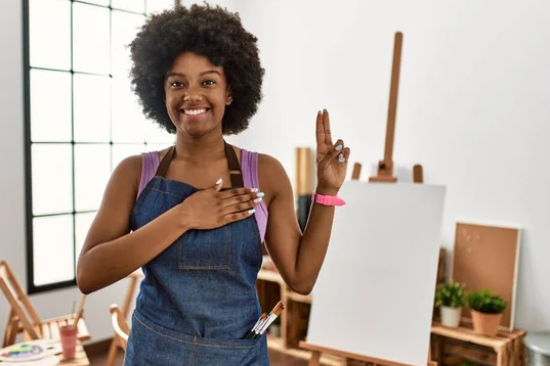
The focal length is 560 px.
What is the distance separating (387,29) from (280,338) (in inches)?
87.8

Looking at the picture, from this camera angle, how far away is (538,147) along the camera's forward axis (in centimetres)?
302

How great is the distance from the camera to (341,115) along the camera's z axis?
152 inches

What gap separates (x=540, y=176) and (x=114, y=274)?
2.60m

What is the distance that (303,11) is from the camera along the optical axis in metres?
4.09

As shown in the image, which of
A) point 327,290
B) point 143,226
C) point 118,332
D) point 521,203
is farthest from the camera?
point 521,203

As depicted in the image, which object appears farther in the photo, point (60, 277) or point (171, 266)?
point (60, 277)

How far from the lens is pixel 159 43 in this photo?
1.19 meters

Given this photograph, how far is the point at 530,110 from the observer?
303 cm

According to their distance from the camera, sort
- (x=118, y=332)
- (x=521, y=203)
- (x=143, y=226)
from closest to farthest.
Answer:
(x=143, y=226)
(x=118, y=332)
(x=521, y=203)

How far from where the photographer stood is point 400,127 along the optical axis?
354 centimetres

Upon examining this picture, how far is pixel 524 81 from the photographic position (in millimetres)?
3046

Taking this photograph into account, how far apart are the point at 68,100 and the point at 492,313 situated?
2.89m

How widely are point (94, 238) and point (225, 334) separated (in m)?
0.33

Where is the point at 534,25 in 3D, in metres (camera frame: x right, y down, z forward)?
(1.39, -0.85, 3.00)

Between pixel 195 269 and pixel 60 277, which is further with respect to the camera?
pixel 60 277

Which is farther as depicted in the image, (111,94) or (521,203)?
(111,94)

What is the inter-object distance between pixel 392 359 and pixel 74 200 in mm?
2410

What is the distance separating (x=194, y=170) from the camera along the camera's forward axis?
4.04ft

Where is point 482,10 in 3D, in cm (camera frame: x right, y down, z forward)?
(118, -98, 318)

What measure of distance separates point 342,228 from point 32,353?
1.53m

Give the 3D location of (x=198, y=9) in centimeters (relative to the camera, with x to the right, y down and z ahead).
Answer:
(-17, -39, 124)

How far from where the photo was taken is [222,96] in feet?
3.95
